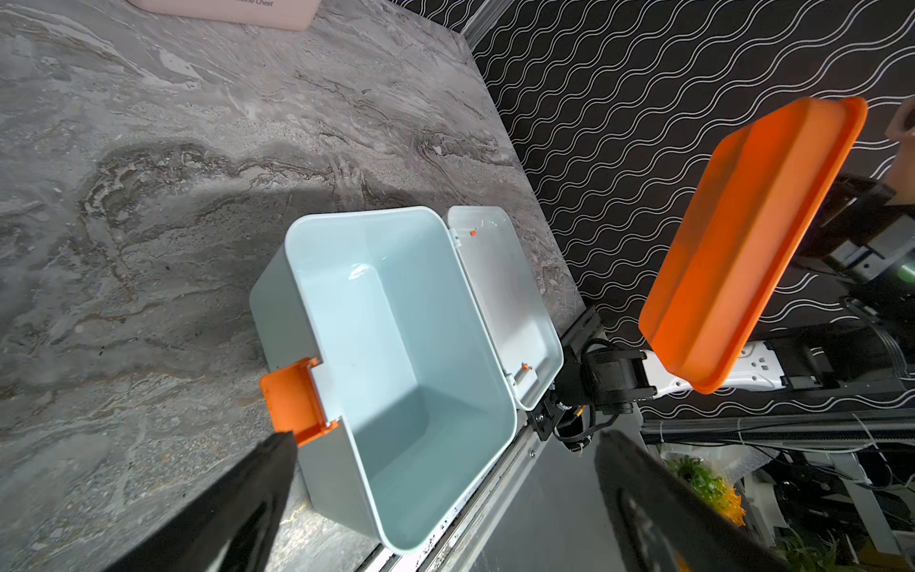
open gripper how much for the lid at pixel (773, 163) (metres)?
0.097 metres
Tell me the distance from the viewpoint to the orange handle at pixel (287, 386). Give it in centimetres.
19.4 centimetres
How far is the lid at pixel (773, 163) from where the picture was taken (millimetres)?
229 millimetres
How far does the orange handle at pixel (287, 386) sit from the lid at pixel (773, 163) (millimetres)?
360 millimetres
